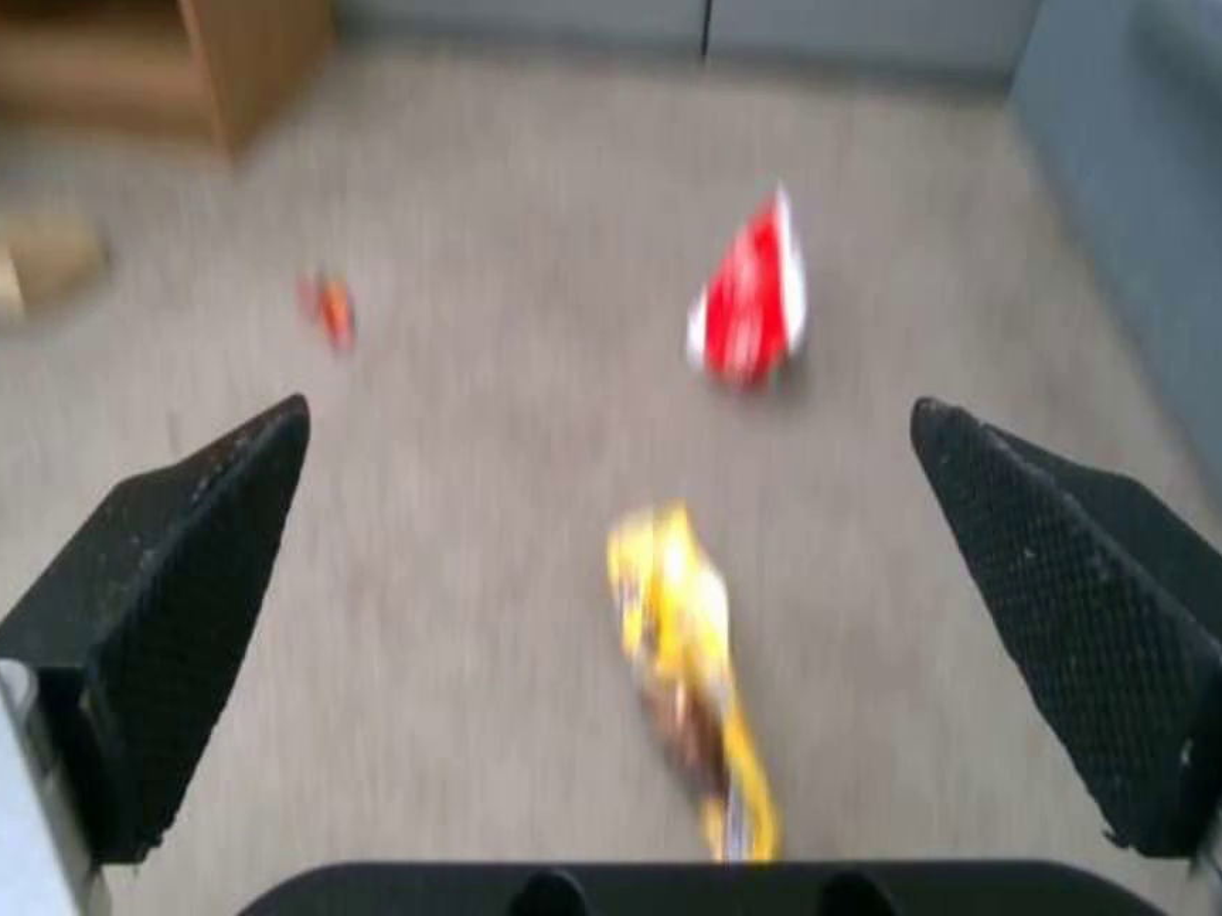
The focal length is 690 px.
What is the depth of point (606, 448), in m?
0.56
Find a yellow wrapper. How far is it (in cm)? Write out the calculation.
Pixel: (693, 677)
Opposite edges: (645, 700), (736, 678)
Apparent span = √((736 − 645)² + (700 − 678)²) = 94 px
Physical span ≈ 5.5 cm
Distance = focal length × physical span ÷ apparent span = 690 × 5.5 ÷ 94 = 40.4 cm
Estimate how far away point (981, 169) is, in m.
0.81
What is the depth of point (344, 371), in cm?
61.0
